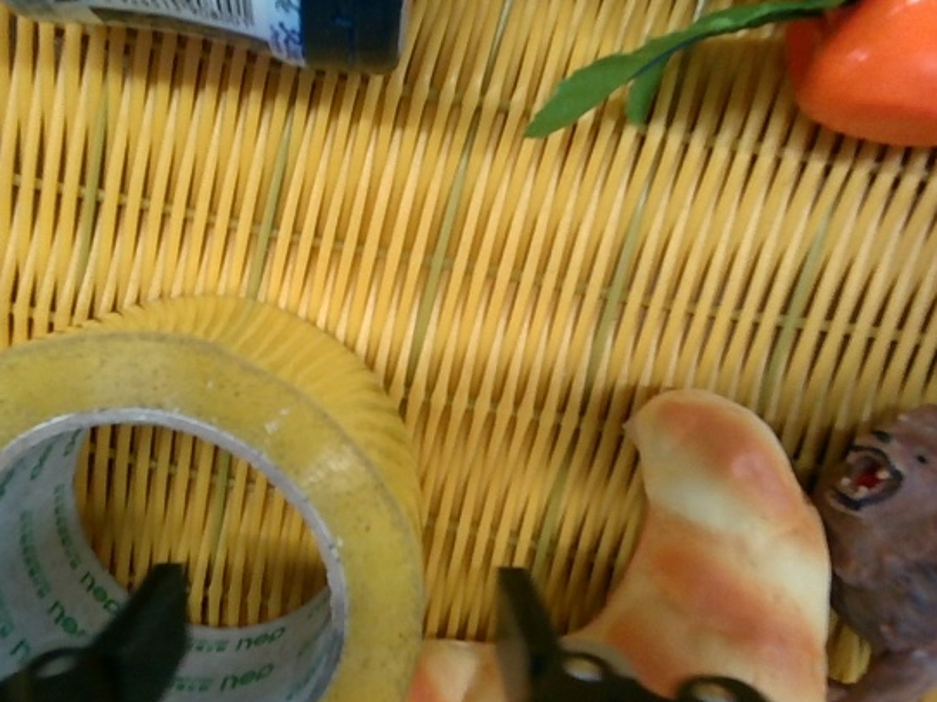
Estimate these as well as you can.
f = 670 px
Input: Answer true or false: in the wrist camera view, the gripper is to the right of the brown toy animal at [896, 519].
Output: false
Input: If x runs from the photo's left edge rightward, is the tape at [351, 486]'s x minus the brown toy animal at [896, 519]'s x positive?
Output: no
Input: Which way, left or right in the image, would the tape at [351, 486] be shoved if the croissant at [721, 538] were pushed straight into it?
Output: left
